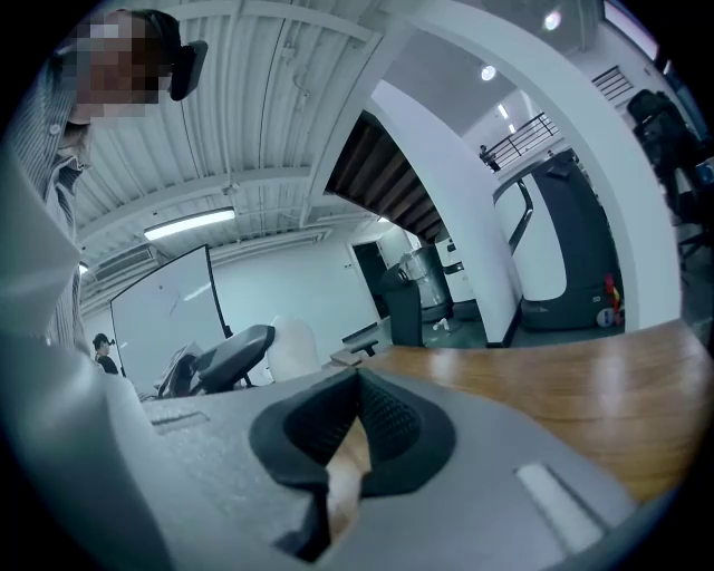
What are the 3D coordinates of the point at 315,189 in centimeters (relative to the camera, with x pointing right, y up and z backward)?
(-62.0, 137.3, -218.7)

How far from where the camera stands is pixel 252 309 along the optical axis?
9.572 ft

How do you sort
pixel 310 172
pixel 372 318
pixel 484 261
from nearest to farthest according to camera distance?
pixel 484 261, pixel 310 172, pixel 372 318

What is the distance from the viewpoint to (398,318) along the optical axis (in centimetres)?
117.9

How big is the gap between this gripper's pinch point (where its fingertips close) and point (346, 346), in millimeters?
3407

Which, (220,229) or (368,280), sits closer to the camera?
(220,229)

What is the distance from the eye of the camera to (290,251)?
3.47 metres

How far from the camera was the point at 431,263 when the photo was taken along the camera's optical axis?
2242mm

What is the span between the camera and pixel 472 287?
100.3 cm

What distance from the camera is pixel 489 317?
939 mm

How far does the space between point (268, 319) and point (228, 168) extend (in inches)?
101.51

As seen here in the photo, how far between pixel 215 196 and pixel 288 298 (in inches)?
85.79

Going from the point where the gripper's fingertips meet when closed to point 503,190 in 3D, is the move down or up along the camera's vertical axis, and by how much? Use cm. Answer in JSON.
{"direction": "up", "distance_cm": 69.3}

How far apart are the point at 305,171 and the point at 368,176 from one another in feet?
2.96

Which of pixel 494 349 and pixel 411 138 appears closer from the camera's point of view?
pixel 494 349

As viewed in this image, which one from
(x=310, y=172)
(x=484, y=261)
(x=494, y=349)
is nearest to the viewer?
(x=494, y=349)

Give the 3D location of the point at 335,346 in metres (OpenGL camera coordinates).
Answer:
(-0.489, -1.302, -3.413)

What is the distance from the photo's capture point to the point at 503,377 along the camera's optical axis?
0.28 meters

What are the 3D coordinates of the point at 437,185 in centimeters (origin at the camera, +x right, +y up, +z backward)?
(54.9, 68.5, -100.4)

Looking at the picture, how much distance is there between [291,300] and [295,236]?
1.27 m

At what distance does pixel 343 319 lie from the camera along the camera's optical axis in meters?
3.63

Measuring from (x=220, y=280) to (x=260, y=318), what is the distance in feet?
3.63

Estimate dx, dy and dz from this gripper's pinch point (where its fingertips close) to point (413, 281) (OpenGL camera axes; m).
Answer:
(0.343, 0.072, -0.896)

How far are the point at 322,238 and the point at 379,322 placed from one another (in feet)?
7.83

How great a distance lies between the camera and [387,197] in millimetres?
2554

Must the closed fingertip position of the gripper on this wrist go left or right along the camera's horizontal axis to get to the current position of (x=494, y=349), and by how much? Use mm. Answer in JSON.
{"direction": "right", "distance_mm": 396}

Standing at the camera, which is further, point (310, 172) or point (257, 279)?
point (257, 279)
